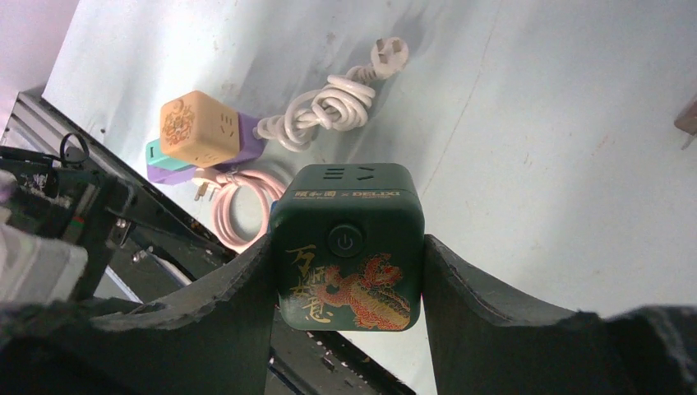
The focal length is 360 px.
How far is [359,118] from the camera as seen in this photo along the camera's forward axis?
1.134 feet

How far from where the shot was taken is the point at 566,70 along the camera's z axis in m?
0.296

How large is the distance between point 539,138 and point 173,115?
0.342m

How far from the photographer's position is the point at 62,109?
59.0 cm

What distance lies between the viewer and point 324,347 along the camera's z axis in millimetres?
362

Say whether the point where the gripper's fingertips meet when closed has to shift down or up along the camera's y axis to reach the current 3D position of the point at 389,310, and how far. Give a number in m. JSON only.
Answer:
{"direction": "down", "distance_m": 0.025}

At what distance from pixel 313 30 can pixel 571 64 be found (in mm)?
263

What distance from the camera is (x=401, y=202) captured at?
4.90 inches

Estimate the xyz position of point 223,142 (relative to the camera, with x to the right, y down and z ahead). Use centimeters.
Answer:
(-13.0, -5.6, 36.0)

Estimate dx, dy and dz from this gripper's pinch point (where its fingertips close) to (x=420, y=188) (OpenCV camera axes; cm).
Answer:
(6.6, -2.6, 18.8)

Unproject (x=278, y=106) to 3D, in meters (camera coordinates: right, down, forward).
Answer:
(-0.085, -0.106, 0.411)

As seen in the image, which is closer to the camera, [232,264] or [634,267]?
[232,264]

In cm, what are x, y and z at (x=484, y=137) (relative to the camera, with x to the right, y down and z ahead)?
(12.0, -5.4, 31.8)

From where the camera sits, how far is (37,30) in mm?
617

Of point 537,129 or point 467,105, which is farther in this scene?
point 467,105

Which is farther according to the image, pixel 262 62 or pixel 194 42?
pixel 194 42

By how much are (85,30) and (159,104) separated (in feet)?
0.792

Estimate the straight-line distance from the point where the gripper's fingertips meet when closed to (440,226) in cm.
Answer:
19.7

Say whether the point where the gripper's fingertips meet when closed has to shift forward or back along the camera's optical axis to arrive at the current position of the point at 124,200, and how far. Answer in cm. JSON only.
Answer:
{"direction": "forward", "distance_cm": 7.9}

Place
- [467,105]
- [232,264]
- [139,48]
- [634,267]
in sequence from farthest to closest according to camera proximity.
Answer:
[139,48] → [467,105] → [634,267] → [232,264]

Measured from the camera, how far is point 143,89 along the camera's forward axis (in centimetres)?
50.9

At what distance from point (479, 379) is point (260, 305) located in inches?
2.59

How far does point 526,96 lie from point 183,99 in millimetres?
321

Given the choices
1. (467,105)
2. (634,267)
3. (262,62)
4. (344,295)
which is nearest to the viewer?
(344,295)

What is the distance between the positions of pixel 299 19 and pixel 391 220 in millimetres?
365

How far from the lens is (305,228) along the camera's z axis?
12.6cm

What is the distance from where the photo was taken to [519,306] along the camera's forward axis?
0.236 feet
